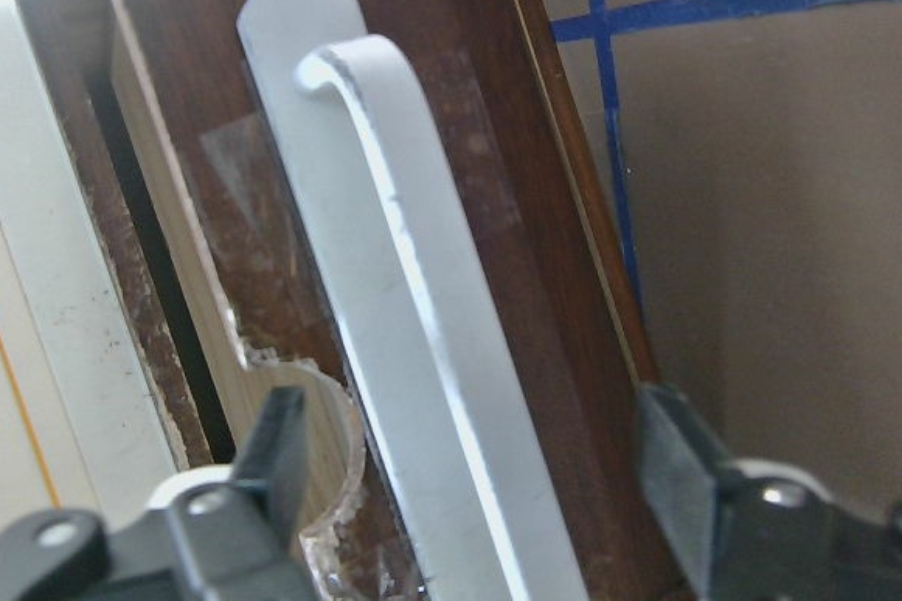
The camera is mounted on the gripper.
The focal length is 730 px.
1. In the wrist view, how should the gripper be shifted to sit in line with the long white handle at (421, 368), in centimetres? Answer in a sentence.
Getting the TCP in line with the long white handle at (421, 368) takes 1 cm to the left and 1 cm up.
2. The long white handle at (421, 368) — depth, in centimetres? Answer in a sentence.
From the viewpoint of this photo, the long white handle at (421, 368) is 16 cm away.
